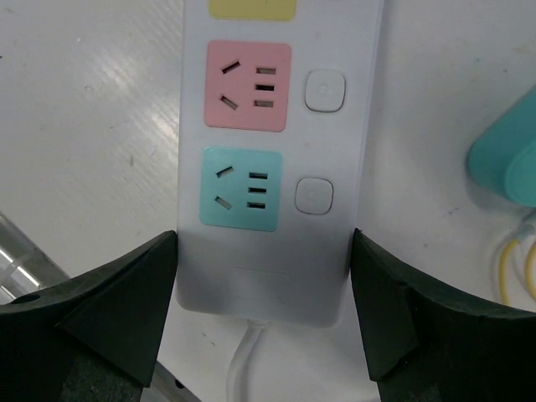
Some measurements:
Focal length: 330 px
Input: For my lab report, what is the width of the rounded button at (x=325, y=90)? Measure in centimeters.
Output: 1.5
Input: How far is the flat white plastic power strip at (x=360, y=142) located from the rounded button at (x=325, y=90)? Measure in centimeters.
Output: 2.4
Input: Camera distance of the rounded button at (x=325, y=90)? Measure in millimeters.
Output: 122
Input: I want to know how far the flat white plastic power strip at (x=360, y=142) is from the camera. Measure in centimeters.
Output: 12.6
